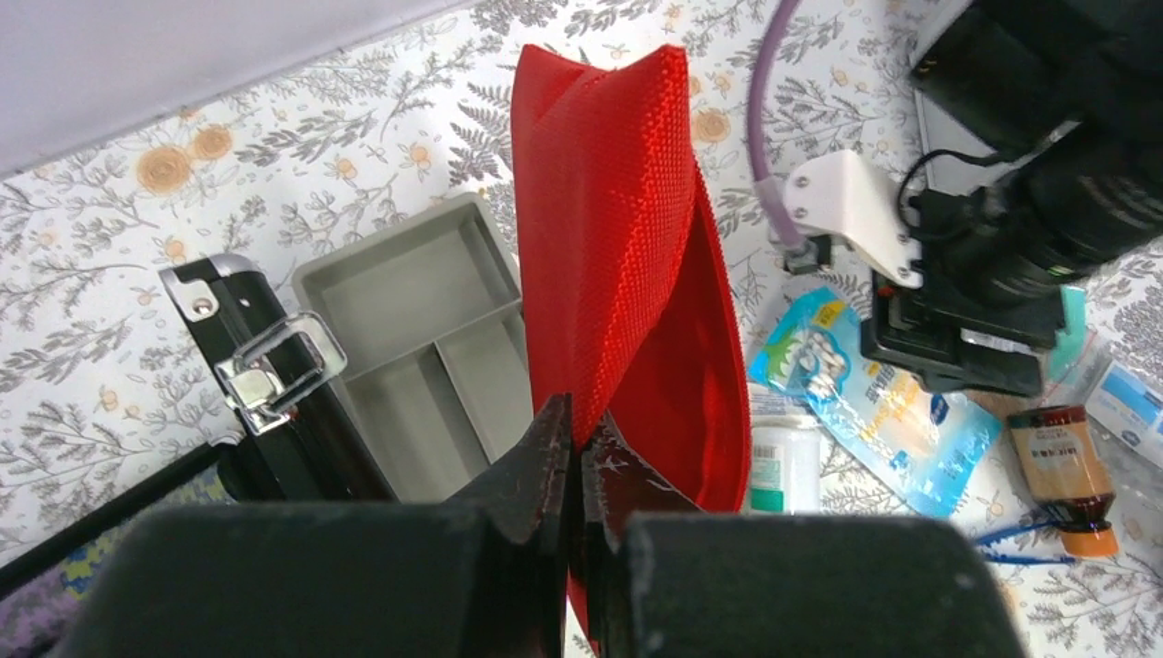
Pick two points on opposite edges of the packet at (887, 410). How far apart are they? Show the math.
Actual span ~ 17.4 cm
Opposite edges: (778, 326), (969, 474)
Span in the image = sqrt((969 - 778)**2 + (474 - 326)**2) = 242 px
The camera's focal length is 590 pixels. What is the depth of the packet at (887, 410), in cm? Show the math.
Depth = focal length * actual span / span in the image = 590 * 17.4 / 242 = 42.4 cm
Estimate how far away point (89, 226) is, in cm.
43.7
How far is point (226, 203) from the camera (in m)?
0.445
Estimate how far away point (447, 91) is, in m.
0.470
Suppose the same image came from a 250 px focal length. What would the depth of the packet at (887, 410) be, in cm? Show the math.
Depth = focal length * actual span / span in the image = 250 * 17.4 / 242 = 18.0 cm
